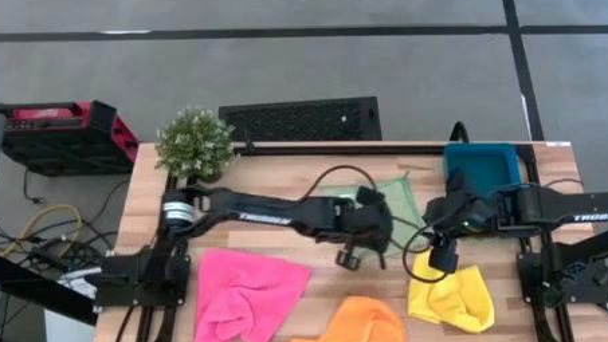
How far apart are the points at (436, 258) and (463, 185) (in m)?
0.16
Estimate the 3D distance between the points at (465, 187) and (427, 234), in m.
0.12
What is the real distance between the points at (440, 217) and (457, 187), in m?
0.09
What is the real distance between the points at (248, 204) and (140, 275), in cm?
34.8
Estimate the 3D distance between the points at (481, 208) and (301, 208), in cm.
30.8
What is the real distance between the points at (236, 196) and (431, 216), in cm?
34.4
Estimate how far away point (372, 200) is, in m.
0.92
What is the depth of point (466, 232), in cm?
78.7
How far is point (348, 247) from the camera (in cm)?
95.9
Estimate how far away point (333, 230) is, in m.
0.80
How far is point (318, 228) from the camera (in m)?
0.77
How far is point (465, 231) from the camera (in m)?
0.78
